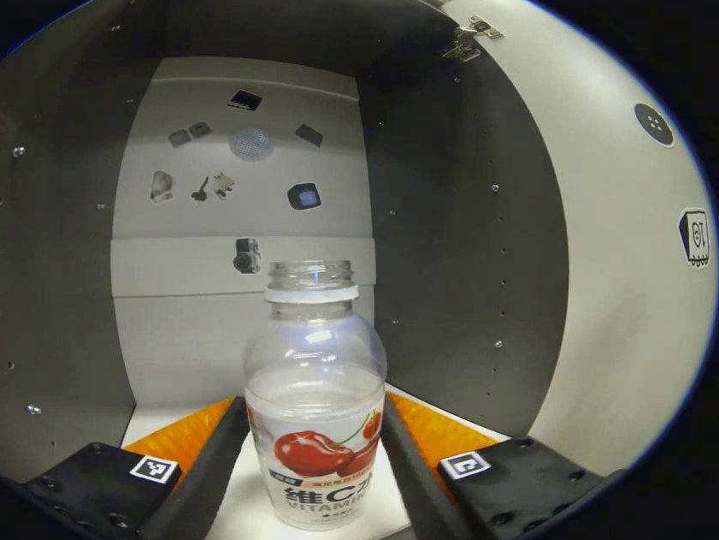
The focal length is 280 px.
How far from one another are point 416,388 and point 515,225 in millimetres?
240

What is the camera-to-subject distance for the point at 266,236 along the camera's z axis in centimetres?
31.3

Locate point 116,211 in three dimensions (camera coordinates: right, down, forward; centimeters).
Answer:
(-27.6, -8.2, 21.8)

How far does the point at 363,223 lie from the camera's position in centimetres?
38.6

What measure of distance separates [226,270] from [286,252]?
7.6 centimetres

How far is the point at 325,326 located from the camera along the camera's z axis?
0.342ft

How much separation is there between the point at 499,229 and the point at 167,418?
0.422 metres

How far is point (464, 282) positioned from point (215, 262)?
26.9cm

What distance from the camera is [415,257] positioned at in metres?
0.321

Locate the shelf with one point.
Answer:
[274, 537]

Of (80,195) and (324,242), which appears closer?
(80,195)

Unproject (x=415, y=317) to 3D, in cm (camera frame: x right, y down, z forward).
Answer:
(6.8, 6.3, 32.0)

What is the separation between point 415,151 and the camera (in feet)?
1.005

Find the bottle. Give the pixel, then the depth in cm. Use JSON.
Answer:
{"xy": [316, 409], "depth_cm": 8.8}

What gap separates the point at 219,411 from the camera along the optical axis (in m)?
0.110

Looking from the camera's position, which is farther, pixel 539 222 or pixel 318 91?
pixel 318 91

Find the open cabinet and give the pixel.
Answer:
[43, 246]

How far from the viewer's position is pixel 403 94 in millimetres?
305

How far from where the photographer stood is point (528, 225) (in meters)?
0.196

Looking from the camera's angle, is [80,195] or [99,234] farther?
[99,234]
